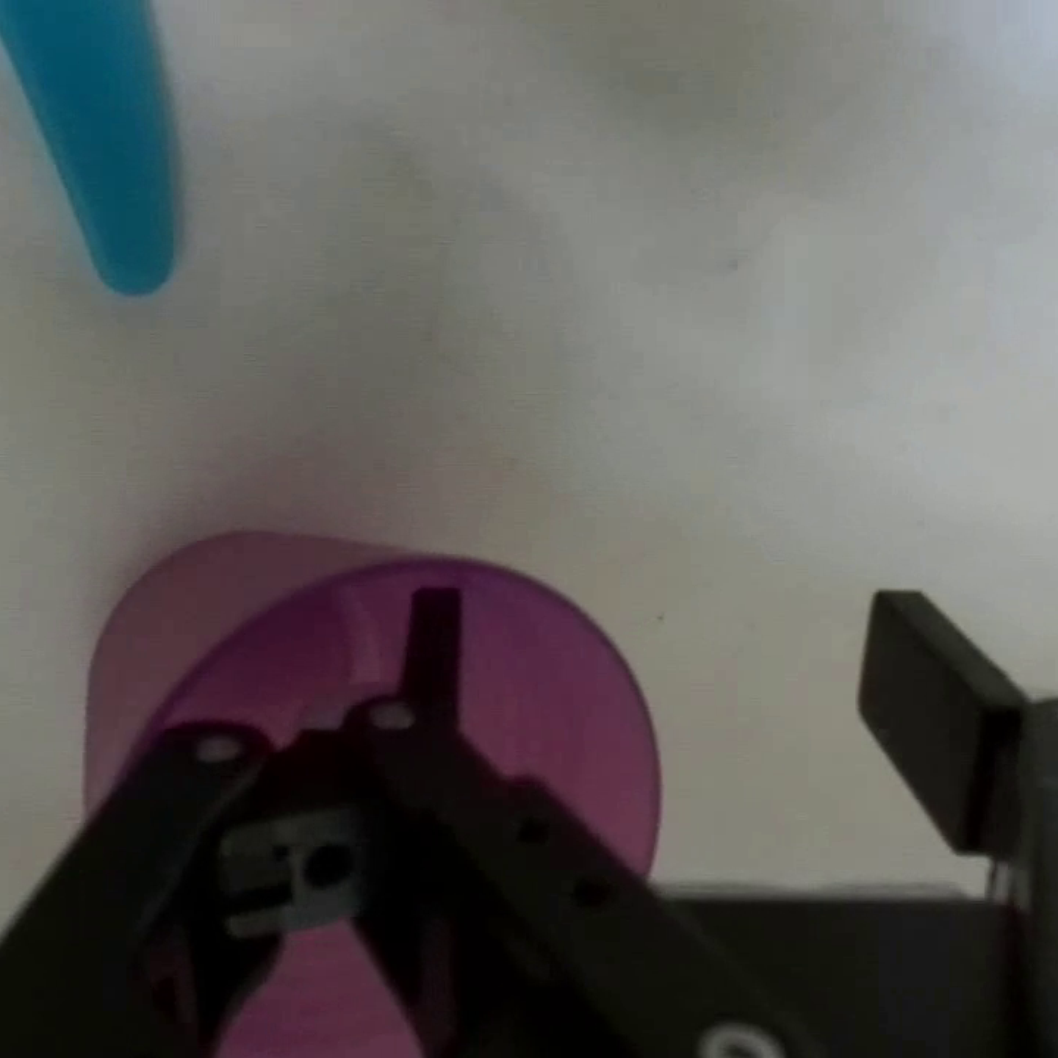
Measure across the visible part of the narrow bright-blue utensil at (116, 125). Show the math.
True size ≈ 2.0 cm
Edge pixels: (49, 154), (172, 102)
Size in pixels = √((172 − 49)² + (154 − 102)²) = 134 px
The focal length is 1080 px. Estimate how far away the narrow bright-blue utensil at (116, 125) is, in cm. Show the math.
Depth = focal length × true size / size in pixels = 1080 × 2.0 / 134 = 16.1 cm
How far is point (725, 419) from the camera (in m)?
0.217
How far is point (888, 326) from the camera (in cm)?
21.5
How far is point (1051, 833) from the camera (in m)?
0.094
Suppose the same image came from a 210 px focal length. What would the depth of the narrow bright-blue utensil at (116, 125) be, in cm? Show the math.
Depth = focal length × true size / size in pixels = 210 × 2.0 / 134 = 3.1 cm
